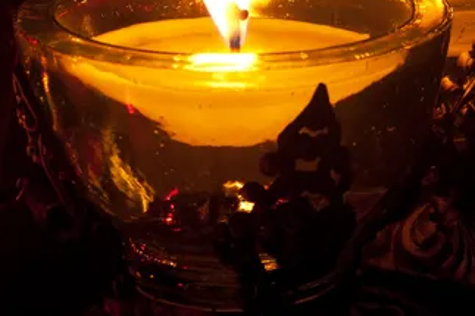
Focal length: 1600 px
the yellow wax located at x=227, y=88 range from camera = 23.8 centimetres
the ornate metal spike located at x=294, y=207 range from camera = 24.2 centimetres
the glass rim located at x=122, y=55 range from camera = 23.5 centimetres
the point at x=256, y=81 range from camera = 23.7 centimetres
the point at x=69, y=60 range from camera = 23.9 centimetres
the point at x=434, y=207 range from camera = 31.7 centimetres
